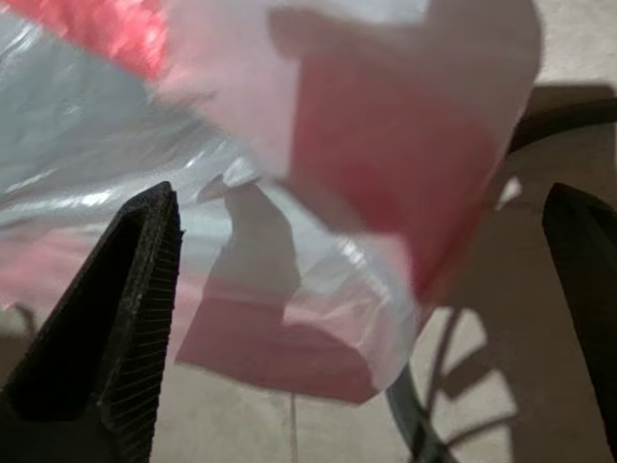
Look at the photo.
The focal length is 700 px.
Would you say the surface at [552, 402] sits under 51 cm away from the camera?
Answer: yes
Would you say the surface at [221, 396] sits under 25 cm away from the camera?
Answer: no
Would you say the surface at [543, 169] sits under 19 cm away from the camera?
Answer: no
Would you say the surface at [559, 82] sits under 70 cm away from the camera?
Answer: yes
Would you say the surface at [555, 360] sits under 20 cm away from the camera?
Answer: no
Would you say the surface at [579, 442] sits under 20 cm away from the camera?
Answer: no
